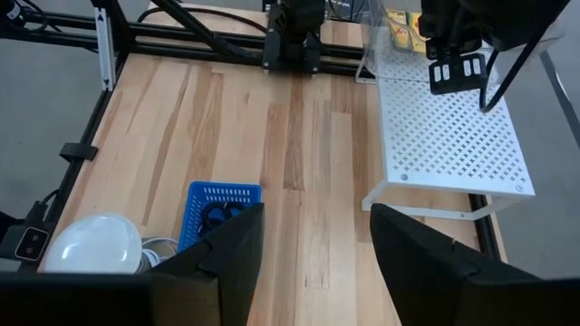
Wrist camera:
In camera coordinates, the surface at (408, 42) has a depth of 20.1 inches.
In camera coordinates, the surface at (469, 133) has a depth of 18.2 inches.
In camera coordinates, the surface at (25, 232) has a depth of 16.6 inches.
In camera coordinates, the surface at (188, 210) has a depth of 17.7 inches.
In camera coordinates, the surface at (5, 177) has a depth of 54.6 inches.
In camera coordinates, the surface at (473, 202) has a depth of 22.0 inches.
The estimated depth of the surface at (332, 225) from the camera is 20.4 inches.
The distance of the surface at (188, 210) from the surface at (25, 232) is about 9.0 inches.
